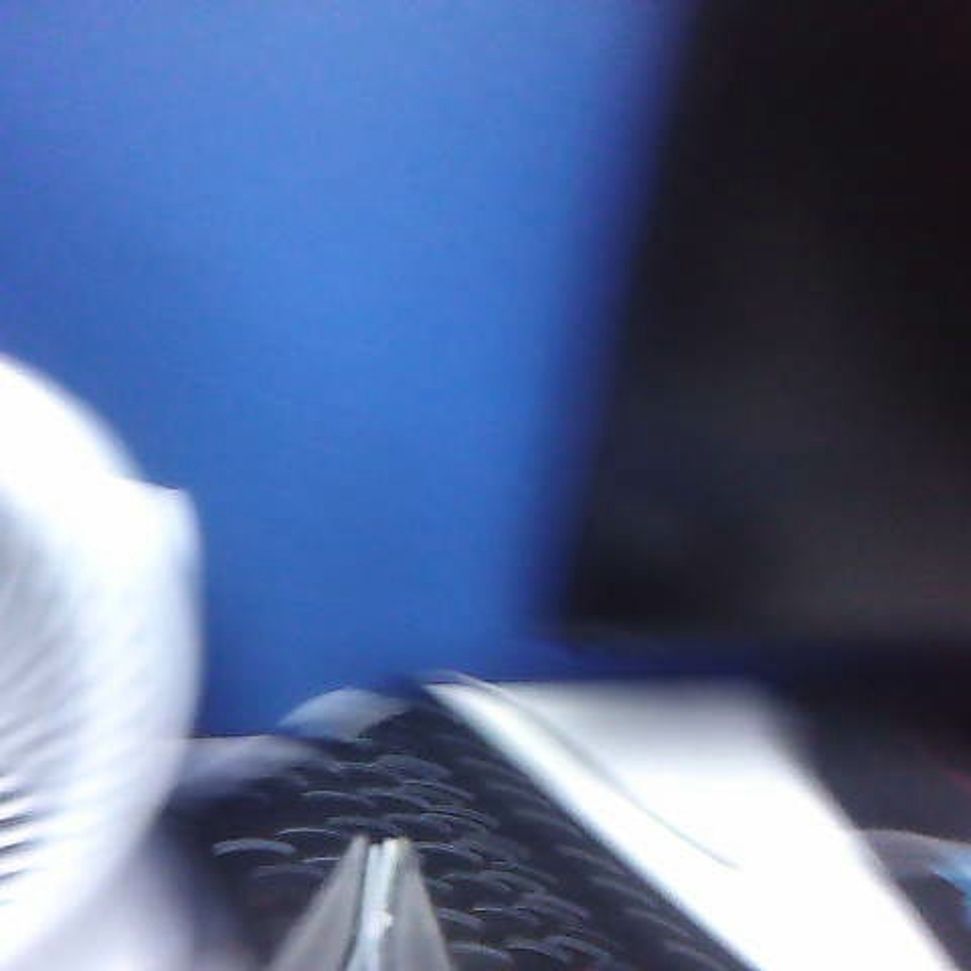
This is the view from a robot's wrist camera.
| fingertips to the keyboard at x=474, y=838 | 13 inches |
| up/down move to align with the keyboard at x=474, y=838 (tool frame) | 10 inches down |
